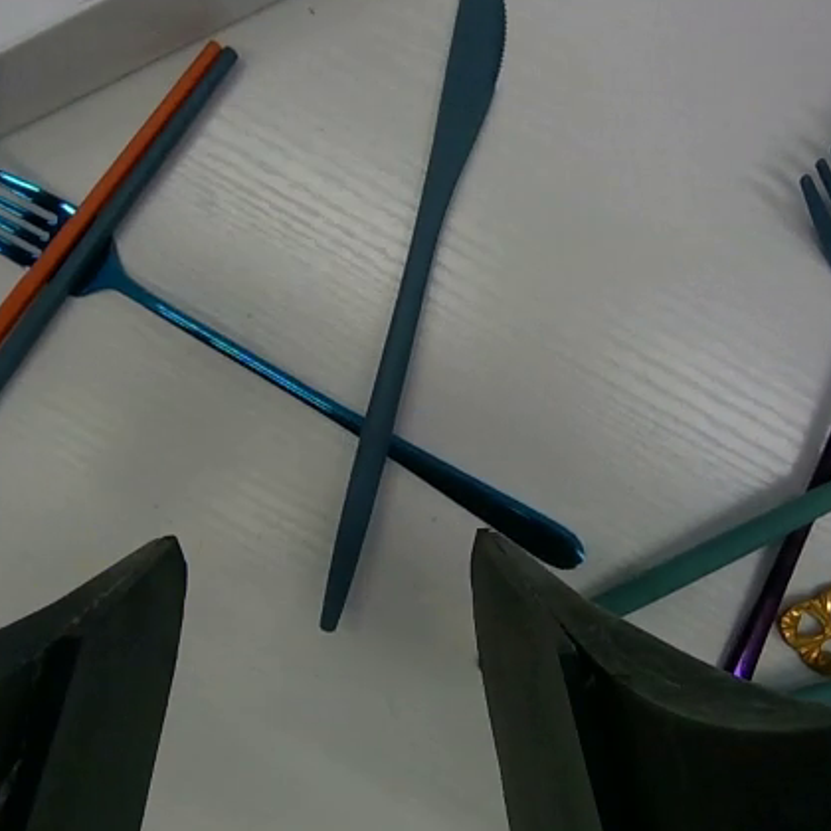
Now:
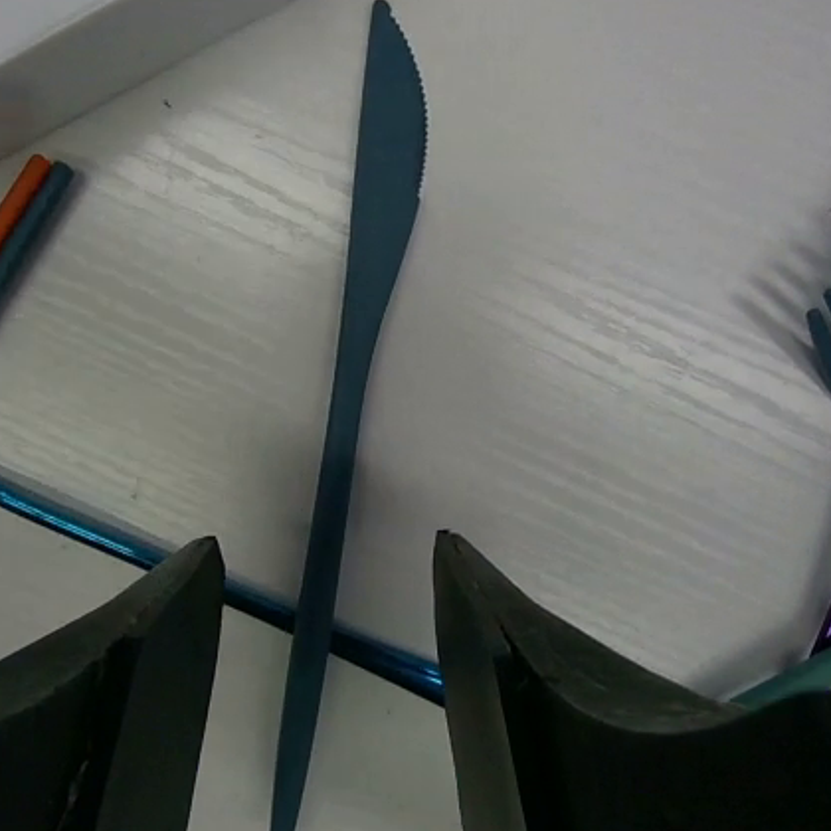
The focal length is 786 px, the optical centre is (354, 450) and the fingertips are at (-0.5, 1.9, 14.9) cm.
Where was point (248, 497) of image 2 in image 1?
[336, 321]
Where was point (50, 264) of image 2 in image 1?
[213, 125]
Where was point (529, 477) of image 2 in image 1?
[566, 326]
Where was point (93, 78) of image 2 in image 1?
out of view
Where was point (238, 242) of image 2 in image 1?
[353, 117]
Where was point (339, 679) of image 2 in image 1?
[393, 484]
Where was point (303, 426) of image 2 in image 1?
[387, 263]
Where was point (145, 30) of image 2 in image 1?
out of view
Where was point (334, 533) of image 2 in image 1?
[400, 359]
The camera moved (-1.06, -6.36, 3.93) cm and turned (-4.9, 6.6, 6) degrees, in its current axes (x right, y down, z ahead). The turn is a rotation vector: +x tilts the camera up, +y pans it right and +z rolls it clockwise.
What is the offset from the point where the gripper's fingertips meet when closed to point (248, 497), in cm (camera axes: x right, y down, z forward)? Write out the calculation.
In image 1: (336, 321)
Lens distortion: small
Corrected for the turn = (336, 321) rotated by (4.9, -6.6, -6) degrees = (226, 257)
Disparity in y = 257 - 497 = -240 px
Pixels from centre = 257 - 450 = -193 px
Depth = (focal length · move down - pixels from centre · move ahead) / disparity = (786 · (-6.36) - (-193) · 3.93) / (-240) = (-4998.96 - (-758.49)) / (-240) = -4240.47 / (-240) = 17.7 cm
Right of the camera = (x - centre x) · depth / focal length = (248 - 354) · 17.7 / 786 = -2.4 cm
Down from the camera = (y - centre y) · depth / focal length = (497 - 450) · 17.7 / 786 = 1.1 cm
Offset = (right, down, depth) - fingertips = (-2.4, 1.1, 17.7) - (-0.5, 1.9, 14.9) = (-1.9, -0.8, 2.8) cm
Between the fingers? no
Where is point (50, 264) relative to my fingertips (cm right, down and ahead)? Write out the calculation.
In image 1: (213, 125)
Lens distortion: small
Corrected for the turn = (213, 125) rotated by (4.9, -6.6, -6) degrees = (70, 54)
Disparity in y = 54 - 264 = -210 px
Pixels from centre = 54 - 450 = -396 px
Depth = (focal length · move down - pixels from centre · move ahead) / disparity = (786 · (-6.36) - (-396) · 3.93) / (-210) = (-4998.96 - (-1556.28)) / (-210) = -3442.68 / (-210) = 16.4 cm
Right of the camera = (x - centre x) · depth / focal length = (50 - 354) · 16.4 / 786 = -6.3 cm
Down from the camera = (y - centre y) · depth / focal length = (264 - 450) · 16.4 / 786 = -3.9 cm
Offset = (right, down, depth) - fingertips = (-6.3, -3.9, 16.4) - (-0.5, 1.9, 14.9) = (-5.8, -5.8, 1.5) cm
Between the fingers? no
